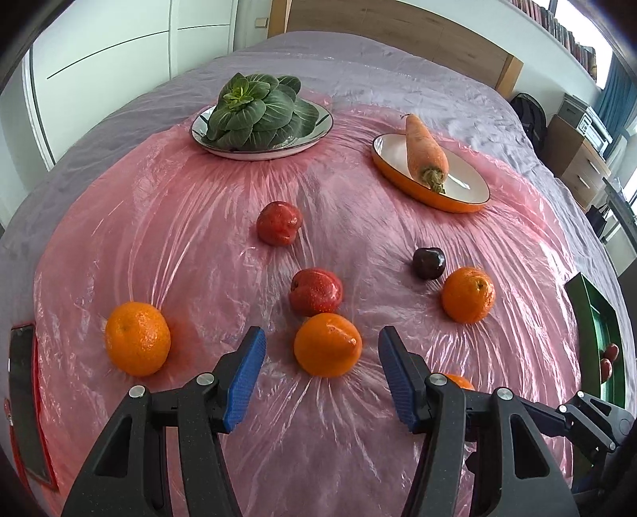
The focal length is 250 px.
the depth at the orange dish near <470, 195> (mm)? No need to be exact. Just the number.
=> 258
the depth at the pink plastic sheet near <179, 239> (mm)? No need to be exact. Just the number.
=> 159
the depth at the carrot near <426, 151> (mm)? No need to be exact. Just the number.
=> 232
